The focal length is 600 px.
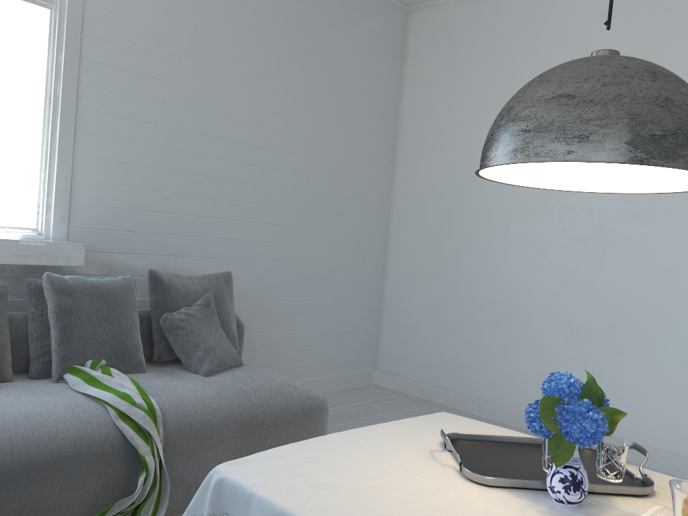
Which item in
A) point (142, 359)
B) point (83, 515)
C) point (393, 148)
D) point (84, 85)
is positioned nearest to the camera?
point (83, 515)

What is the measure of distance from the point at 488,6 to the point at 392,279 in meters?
2.58

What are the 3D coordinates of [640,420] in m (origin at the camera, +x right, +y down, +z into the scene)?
(2.09, 1.07, 4.20)

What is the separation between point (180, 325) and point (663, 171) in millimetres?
2733

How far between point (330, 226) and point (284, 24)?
170 centimetres

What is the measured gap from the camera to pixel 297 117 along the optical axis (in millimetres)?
4916

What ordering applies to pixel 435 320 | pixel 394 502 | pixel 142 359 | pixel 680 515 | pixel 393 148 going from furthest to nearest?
pixel 393 148 → pixel 435 320 → pixel 142 359 → pixel 394 502 → pixel 680 515

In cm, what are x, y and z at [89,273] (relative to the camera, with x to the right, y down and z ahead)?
(-163, 3, 381)

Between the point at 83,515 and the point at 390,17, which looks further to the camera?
the point at 390,17

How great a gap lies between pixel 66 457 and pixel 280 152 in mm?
3002

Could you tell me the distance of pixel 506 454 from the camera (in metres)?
1.96

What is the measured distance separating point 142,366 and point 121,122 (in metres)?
1.61

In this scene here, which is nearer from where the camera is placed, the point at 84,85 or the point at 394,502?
the point at 394,502

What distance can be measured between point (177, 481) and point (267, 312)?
2.19 m

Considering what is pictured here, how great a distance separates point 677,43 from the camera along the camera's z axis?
4.11m

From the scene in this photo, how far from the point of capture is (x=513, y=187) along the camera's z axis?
16.2 ft

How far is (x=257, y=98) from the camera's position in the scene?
461 cm

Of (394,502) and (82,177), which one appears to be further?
(82,177)

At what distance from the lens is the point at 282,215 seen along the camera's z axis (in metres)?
4.90

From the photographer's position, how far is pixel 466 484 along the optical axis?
5.59 feet

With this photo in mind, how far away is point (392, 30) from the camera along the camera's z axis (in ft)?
18.5

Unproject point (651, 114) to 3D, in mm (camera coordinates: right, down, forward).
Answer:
(661, -332, 1282)

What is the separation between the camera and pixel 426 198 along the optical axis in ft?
18.2
